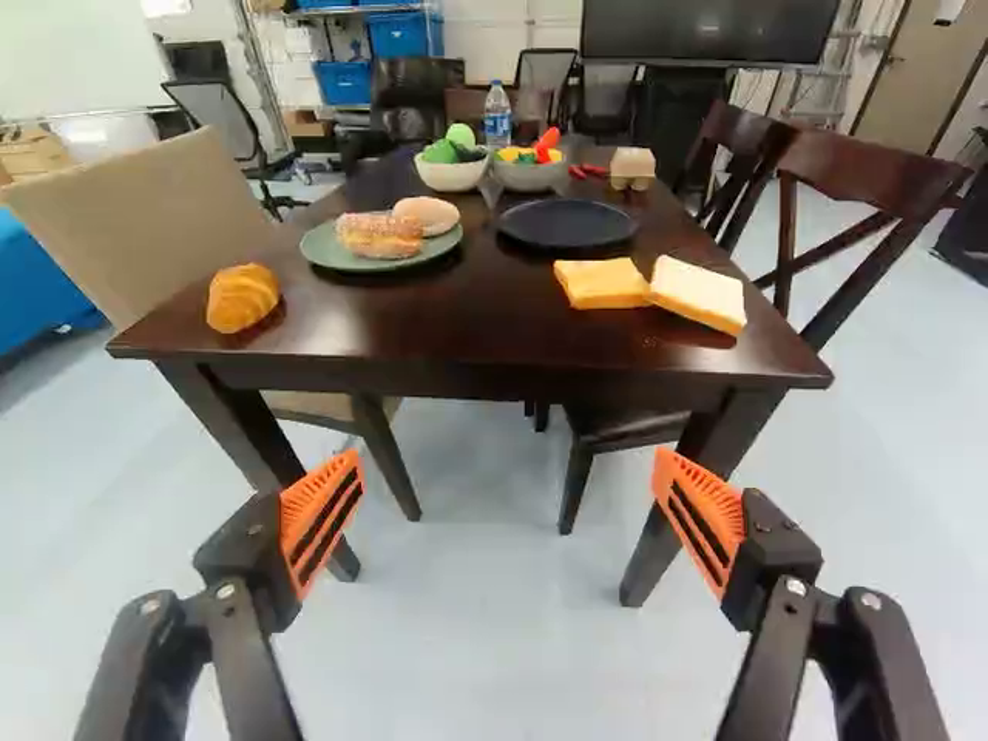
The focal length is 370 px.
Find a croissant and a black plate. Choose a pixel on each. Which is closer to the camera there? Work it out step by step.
Croissant: at (241, 298), depth ≈ 39.6 cm
Black plate: at (567, 224), depth ≈ 66.8 cm
Depths: 39.6 < 66.8
Closer to the camera: croissant
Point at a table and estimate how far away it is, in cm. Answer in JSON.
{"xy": [450, 328], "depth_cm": 42.4}
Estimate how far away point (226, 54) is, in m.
3.311
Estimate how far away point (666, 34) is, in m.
2.558
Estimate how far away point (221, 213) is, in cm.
80.7
